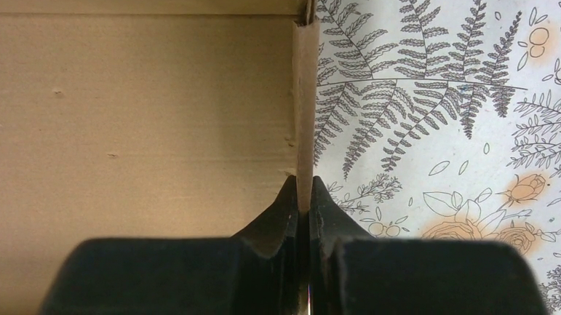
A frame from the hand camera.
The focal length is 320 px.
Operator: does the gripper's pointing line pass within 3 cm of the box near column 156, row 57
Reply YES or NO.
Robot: NO
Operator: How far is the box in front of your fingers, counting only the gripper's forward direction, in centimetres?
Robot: ~3.5 cm
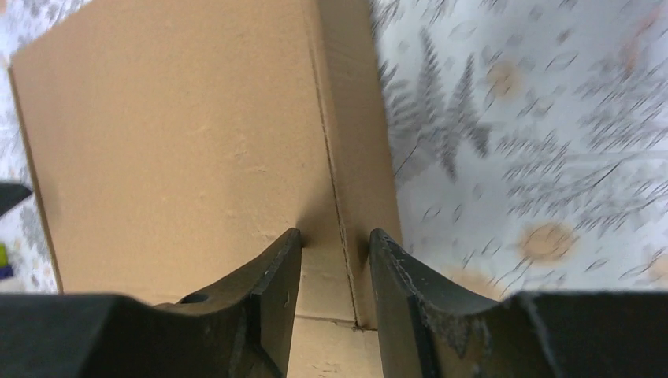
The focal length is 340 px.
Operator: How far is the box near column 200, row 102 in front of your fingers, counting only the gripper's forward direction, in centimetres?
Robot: ~5.7 cm
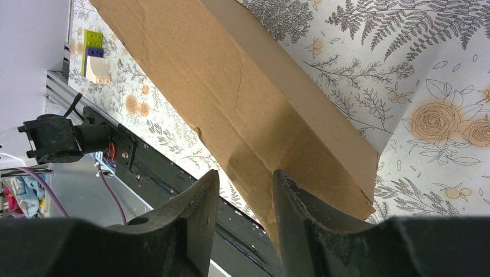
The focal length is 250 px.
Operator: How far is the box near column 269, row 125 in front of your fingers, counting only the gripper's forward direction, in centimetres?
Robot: ~2.2 cm
